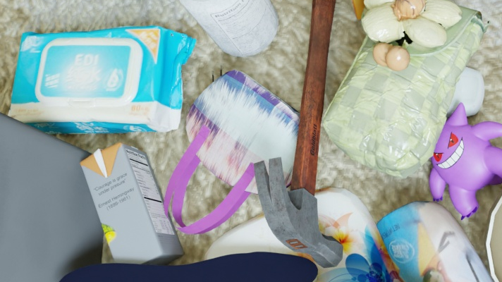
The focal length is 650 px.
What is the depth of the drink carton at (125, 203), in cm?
66.5
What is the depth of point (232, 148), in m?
0.637
